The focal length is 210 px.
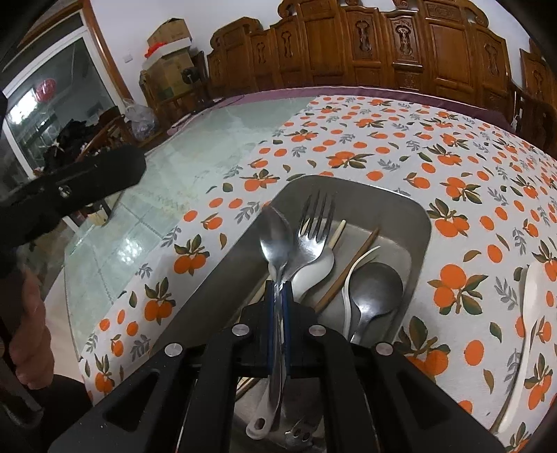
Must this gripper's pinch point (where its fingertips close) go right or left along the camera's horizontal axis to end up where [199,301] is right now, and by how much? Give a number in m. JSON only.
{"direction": "left", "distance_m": 0.056}

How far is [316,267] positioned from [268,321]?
75 millimetres

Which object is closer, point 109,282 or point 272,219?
point 272,219

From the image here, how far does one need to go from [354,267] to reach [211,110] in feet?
2.860

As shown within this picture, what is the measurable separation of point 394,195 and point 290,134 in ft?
0.932

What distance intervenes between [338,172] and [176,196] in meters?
0.280

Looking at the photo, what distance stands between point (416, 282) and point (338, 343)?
6.9 cm

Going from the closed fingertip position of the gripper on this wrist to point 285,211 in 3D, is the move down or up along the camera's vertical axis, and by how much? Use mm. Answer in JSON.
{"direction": "up", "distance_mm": 57}

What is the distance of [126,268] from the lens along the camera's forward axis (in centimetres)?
27.0

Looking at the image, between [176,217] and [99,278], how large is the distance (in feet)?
0.632

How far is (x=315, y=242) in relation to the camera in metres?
0.157

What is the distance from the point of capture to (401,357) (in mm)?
59

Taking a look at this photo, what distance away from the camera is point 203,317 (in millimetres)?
145

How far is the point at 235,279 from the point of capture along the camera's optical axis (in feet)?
0.534

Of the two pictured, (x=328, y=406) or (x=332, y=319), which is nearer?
(x=328, y=406)

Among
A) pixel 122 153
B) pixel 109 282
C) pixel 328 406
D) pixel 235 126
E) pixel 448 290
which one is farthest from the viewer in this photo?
pixel 235 126

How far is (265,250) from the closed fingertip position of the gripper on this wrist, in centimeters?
3.2

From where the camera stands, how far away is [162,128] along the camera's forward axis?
4.602 feet

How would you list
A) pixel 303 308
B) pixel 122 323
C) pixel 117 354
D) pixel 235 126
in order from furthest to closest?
pixel 235 126
pixel 122 323
pixel 117 354
pixel 303 308

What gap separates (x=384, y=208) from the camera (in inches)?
6.19

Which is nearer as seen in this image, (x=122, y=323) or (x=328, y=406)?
(x=328, y=406)

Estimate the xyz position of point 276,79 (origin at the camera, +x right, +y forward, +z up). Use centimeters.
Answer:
(-0.1, 113.4, 101.5)

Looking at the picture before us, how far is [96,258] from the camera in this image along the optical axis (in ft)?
1.066

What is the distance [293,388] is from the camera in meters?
0.124

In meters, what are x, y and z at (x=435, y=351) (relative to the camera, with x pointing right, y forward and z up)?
(0.115, 0.107, -0.085)

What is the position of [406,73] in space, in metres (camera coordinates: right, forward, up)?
(0.633, 0.680, 0.792)

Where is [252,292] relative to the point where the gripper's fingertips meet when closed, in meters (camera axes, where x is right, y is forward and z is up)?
(-0.023, 0.055, -0.014)
